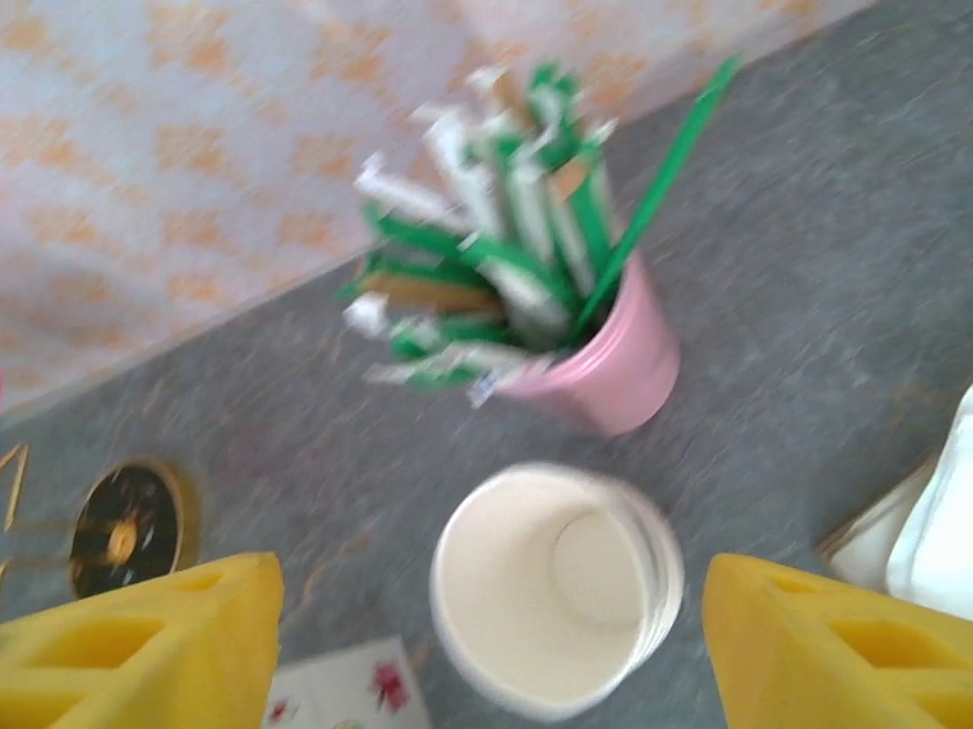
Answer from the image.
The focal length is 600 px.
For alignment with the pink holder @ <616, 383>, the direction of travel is right.
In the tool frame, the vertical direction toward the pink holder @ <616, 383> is down.
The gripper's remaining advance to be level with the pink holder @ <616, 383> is 8.3 in.
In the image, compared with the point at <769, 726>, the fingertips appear higher.
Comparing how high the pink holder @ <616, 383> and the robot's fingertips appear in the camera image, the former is higher.
